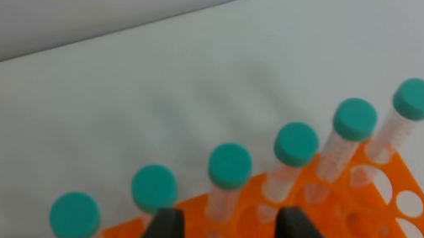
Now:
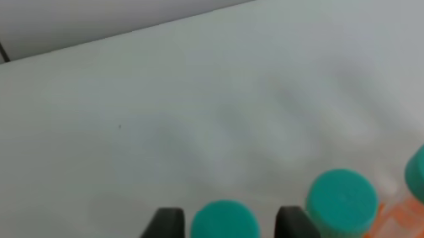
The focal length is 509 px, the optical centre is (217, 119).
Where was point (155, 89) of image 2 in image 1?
[103, 89]
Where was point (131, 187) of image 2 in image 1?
[86, 168]
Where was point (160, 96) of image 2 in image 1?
[108, 94]
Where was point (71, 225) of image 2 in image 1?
[38, 199]
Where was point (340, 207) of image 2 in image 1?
[228, 167]
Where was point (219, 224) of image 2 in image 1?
[149, 181]
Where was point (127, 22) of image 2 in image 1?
[78, 32]
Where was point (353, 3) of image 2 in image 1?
[265, 16]
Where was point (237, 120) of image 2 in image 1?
[171, 112]
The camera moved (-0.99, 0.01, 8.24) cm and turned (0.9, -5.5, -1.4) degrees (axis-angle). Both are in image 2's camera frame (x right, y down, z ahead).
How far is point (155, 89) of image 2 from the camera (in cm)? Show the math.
Match in image 1: (103, 89)
Lens distortion: small
Without the rotation = (103, 89) rotated by (-0.9, 5.5, 1.4) degrees = (154, 95)
Shift in y = 95 − 89 = 6 px, too small to triangulate
Estimated depth ≈ 33.2 cm
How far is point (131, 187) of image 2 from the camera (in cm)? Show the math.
Match in image 1: (86, 168)
Lens distortion: small
Without the rotation = (86, 168) rotated by (-0.9, 5.5, 1.4) degrees = (136, 172)
Shift in y = 172 − 187 = -15 px
Pixels from centre = 172 − 119 = 53 px
Depth = (focal length × move down − pixels from centre × move ahead) ÷ shift = (509 × 0.01 − 53 × 8.24) ÷ (-15) = (5.09 − 436.72) ÷ (-15) = -431.63 ÷ (-15) = 28.8 cm
